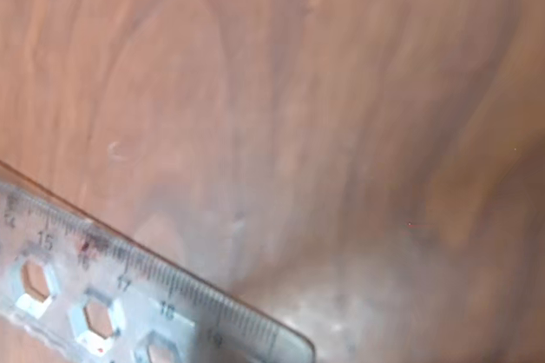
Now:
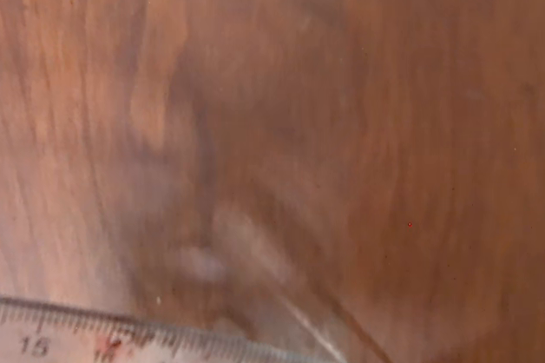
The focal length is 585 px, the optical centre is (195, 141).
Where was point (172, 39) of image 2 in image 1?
[518, 122]
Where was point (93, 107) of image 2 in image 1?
[364, 165]
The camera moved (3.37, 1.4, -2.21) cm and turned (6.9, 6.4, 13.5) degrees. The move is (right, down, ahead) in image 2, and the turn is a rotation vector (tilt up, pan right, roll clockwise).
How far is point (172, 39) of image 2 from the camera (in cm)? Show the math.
Match in image 1: (518, 122)
Lens distortion: small, but non-square pixels can throw off triangulation
Estimated depth: about 9.5 cm
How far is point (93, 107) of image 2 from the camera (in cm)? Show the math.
Match in image 1: (364, 165)
Lens distortion: small
Without the rotation = (364, 165) rotated by (-6.9, -6.4, -13.5) degrees = (306, 202)
Parallax in x = 306 - 93 = 213 px
Pixels from centre = 306 - 195 = 111 px
Depth = (focal length * move right - pixels from centre * move ahead) / parallax = (585 * 3.37 - 111 * (-2.21)) / 213 = (1971.45 - (-245.31)) / 213 = 2216.76 / 213 = 10.4 cm
